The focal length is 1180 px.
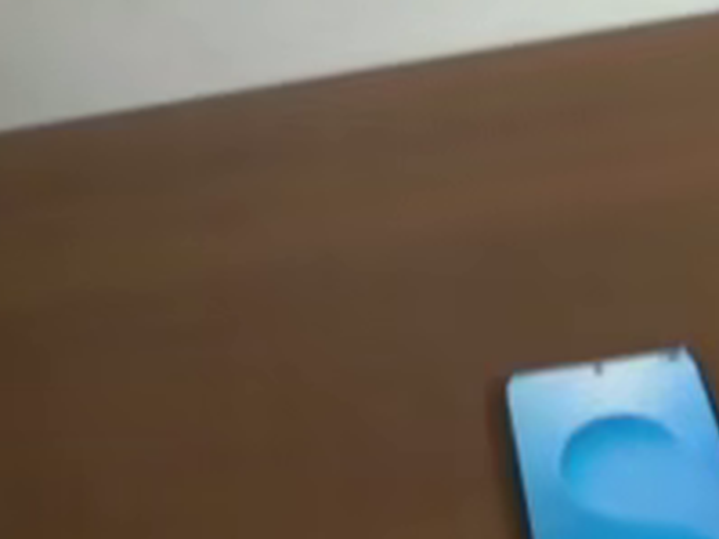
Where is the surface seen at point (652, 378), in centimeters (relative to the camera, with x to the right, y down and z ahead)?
(11.0, 4.0, 43.8)

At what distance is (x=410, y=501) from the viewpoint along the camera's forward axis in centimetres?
42.5

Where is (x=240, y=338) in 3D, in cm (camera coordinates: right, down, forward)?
(-5.0, 2.8, 50.0)

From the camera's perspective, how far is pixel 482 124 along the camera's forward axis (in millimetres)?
583

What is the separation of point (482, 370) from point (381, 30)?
0.793 ft

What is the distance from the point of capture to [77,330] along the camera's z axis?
1.698ft

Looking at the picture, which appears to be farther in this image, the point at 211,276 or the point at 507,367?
the point at 211,276

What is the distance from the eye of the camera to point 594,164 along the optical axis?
548 mm

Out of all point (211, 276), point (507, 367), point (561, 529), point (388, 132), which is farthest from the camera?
point (388, 132)

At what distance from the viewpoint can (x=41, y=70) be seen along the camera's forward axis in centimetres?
63.6

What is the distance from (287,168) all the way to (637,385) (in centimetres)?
22.2

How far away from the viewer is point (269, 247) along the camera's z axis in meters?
0.539

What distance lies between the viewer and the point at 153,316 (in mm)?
518

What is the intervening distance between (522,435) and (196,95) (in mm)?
304

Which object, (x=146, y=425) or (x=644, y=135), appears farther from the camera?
(x=644, y=135)

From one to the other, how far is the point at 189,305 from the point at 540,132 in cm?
19.1

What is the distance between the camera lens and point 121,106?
65.2 cm

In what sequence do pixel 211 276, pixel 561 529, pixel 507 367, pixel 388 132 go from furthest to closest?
pixel 388 132 → pixel 211 276 → pixel 507 367 → pixel 561 529

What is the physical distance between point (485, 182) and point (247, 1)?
16.8 cm

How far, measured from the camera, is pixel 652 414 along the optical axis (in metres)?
0.427

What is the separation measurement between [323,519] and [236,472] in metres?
0.043

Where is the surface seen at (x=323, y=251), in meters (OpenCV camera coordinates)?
(-0.016, -0.009, 0.531)
